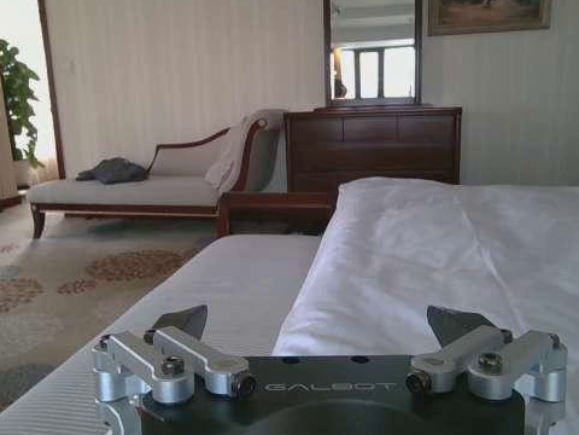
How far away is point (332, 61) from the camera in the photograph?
3337 mm

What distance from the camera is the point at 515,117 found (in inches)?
126.58

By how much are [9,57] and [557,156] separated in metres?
4.595

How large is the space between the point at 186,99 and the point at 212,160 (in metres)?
0.523

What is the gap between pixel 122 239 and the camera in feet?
10.733

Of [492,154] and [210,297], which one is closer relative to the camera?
[210,297]

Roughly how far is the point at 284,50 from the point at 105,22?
143.3 centimetres

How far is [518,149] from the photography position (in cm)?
325.8

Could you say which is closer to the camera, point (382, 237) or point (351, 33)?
point (382, 237)

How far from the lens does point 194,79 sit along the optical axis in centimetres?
359.8

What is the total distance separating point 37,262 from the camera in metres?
2.843

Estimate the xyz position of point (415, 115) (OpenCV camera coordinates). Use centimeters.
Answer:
(78.3, -63.4, 293.8)

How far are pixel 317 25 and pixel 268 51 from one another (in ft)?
1.307

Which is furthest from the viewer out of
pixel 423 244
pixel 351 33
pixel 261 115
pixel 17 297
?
pixel 351 33

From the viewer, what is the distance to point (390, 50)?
10.695 ft

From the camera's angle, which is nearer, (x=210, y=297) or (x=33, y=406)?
(x=33, y=406)

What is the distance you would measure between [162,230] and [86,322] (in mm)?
1521

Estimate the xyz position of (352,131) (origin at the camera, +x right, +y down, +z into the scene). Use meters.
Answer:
(0.404, -0.551, 3.023)

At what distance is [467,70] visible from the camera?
10.542 ft

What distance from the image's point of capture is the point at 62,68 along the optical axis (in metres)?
3.781

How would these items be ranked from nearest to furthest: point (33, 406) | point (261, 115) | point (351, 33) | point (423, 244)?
point (33, 406)
point (423, 244)
point (261, 115)
point (351, 33)

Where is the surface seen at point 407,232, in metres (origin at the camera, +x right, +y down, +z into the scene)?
(0.257, 0.033, 1.042)

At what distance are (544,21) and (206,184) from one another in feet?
8.052
